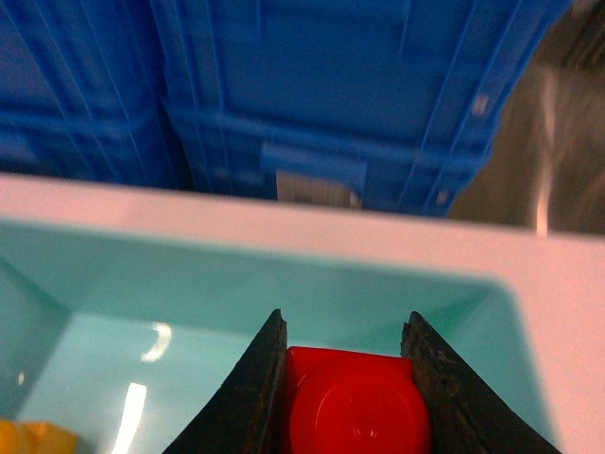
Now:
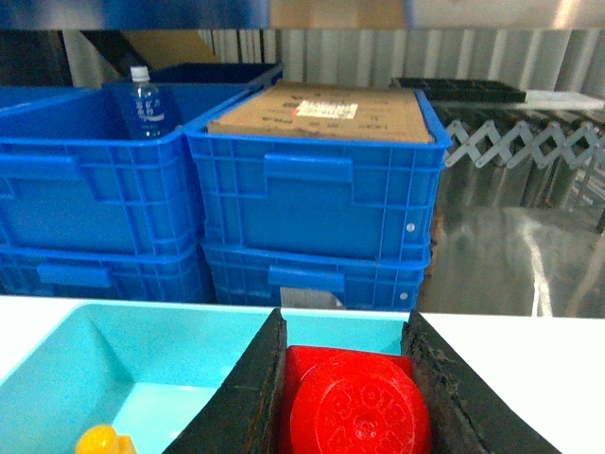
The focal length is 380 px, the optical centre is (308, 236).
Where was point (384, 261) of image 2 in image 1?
[428, 151]
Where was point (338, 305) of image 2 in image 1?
[352, 201]
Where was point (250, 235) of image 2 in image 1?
[233, 93]
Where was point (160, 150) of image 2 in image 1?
out of view
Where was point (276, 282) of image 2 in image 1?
[272, 166]
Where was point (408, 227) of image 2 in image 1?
[479, 99]
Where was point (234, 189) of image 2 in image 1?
[206, 15]
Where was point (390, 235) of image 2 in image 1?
[446, 112]
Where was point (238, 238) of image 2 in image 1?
[216, 98]
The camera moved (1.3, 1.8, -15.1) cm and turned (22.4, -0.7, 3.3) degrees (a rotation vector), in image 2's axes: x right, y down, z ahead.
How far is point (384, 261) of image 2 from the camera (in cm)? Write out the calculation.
Same point in image 1: (428, 151)
Lens distortion: small
Without the rotation = (428, 151) rotated by (-22.4, 0.7, -3.3) degrees = (431, 295)
Parallax in x = 431 − 384 = 47 px
Pixels from centre = 431 − 308 = 123 px
Depth = (focal length × move right − pixels from centre × move ahead) ÷ parallax = (380 × 1.3 − 123 × (-15.1)) ÷ 47 = (494 − (-1857.3)) ÷ 47 = 2351.3 ÷ 47 = 50.0 cm
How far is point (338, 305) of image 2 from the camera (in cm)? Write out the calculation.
Same point in image 1: (352, 201)
Lens distortion: small
Without the rotation = (352, 201) rotated by (-22.4, 0.7, -3.3) degrees = (361, 350)
Parallax in y = 350 − 305 = 45 px
Pixels from centre = 350 − 236 = 114 px
Depth = (focal length × move down − pixels from centre × move ahead) ÷ parallax = (380 × 1.8 − 114 × (-15.1)) ÷ 45 = (684 − (-1721.4)) ÷ 45 = 2405.4 ÷ 45 = 53.5 cm
